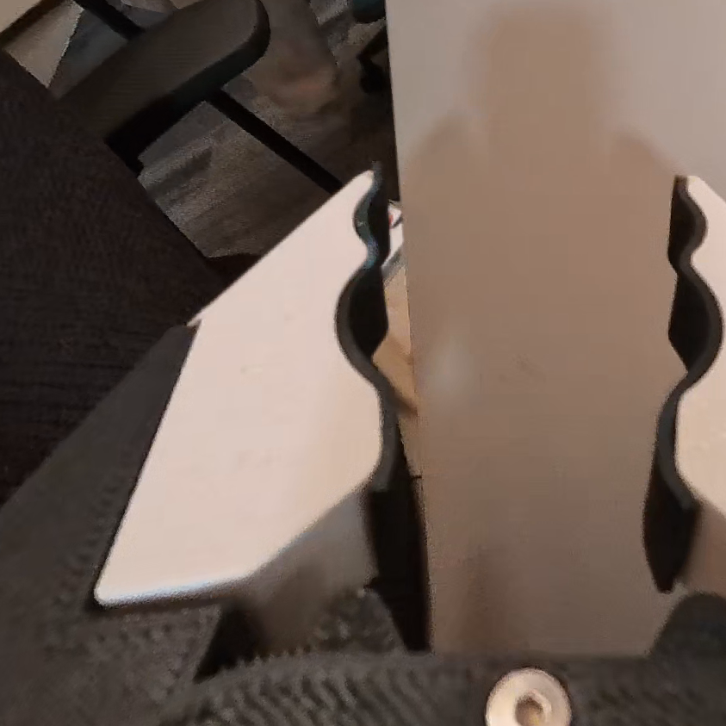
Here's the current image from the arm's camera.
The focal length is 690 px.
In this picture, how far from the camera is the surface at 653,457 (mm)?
approx. 160 mm
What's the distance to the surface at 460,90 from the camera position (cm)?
approx. 26.6 cm
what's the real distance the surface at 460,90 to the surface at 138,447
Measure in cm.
approx. 22.5 cm
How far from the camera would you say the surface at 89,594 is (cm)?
approx. 7.4 cm
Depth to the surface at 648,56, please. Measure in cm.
approx. 20.5 cm
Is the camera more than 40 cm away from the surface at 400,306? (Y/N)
N
